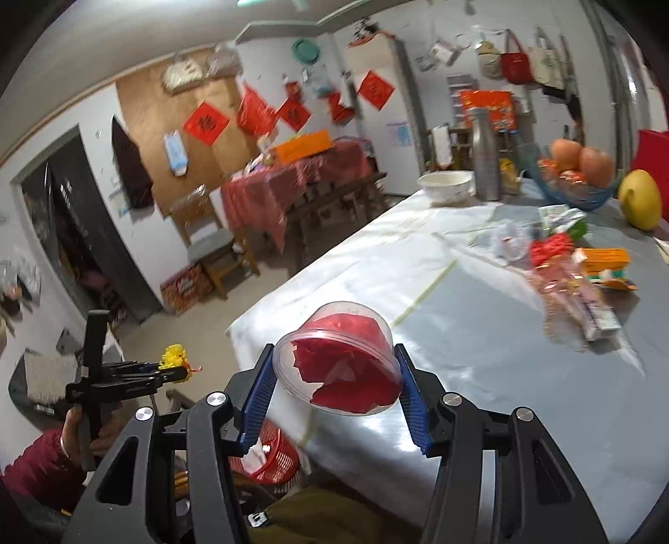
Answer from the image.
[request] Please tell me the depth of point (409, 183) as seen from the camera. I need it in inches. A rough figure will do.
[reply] About 98 inches.
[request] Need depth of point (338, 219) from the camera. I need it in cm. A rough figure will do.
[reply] About 243 centimetres.
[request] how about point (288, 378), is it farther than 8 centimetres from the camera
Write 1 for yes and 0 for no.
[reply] 1
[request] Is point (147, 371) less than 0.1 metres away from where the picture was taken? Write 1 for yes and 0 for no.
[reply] 0
